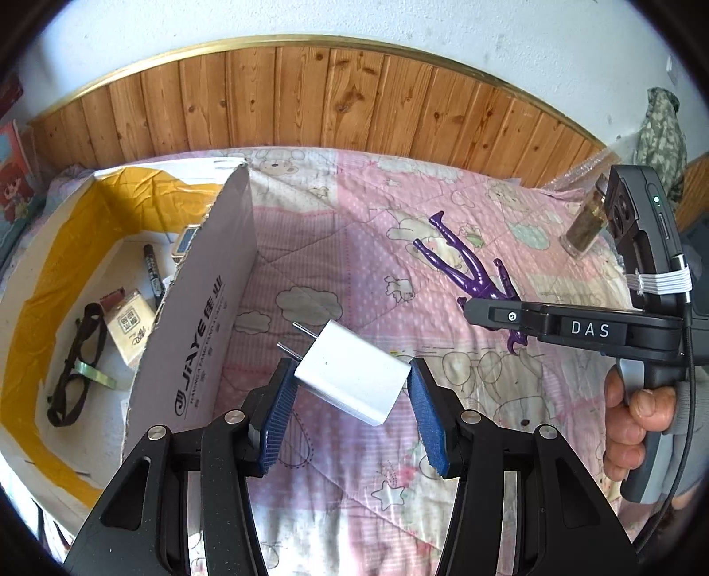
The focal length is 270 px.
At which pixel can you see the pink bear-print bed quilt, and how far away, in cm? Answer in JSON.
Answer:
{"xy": [355, 266], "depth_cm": 31.0}

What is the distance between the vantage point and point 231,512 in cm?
4.1

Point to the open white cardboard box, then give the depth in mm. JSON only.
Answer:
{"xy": [195, 328], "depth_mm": 153}

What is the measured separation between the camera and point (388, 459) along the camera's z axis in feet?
0.637

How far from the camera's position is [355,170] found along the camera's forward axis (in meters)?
0.438

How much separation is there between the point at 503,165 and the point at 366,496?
2.191 ft

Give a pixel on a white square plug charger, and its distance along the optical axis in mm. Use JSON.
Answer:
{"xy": [352, 384], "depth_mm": 106}

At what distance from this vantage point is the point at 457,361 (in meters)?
0.256

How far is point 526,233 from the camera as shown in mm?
419

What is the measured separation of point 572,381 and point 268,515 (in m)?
0.365

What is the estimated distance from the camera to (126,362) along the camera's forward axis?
0.585 feet

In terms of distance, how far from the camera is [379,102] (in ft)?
1.336

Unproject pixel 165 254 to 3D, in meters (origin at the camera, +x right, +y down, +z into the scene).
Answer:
(-0.229, -0.049, 0.281)

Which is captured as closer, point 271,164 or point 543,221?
point 271,164

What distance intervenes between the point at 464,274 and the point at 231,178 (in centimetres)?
28.5

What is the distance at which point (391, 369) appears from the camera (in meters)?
0.110

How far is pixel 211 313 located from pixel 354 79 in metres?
0.442

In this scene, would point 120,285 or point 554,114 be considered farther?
point 554,114

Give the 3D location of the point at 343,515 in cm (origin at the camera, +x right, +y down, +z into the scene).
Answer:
(-0.5, 17.2, 16.1)

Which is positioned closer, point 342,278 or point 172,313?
point 172,313
